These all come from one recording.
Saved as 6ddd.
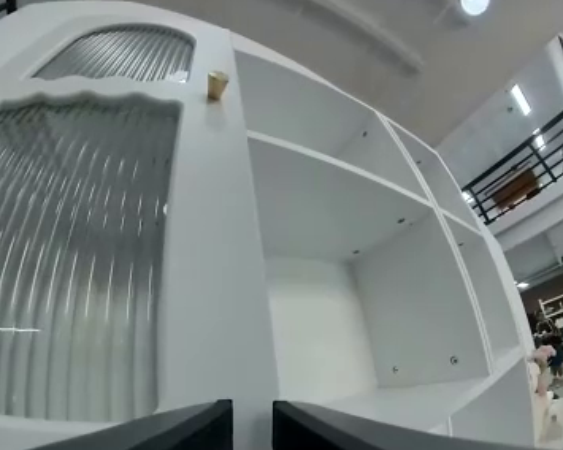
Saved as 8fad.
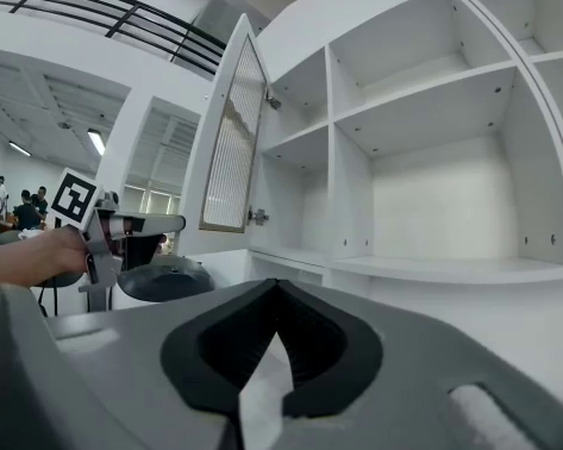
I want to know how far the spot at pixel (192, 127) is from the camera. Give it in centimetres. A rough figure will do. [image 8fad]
176 cm.
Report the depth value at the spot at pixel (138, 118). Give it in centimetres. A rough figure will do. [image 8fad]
102 cm.
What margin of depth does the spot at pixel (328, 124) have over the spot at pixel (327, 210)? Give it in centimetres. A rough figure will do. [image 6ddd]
22 cm.
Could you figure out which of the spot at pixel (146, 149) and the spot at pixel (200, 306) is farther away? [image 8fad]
The spot at pixel (146, 149).
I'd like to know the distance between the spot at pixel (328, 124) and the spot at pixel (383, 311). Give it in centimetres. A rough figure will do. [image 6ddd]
47 cm.
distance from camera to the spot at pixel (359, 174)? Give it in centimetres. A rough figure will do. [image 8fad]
43 cm.
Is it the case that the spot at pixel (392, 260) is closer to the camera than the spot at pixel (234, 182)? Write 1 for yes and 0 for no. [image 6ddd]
0
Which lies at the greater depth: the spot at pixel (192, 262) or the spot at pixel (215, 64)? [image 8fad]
The spot at pixel (215, 64).
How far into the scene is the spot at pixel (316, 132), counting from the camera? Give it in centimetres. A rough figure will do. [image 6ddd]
64 cm.
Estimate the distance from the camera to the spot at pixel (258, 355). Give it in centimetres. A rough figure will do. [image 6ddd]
11 cm.
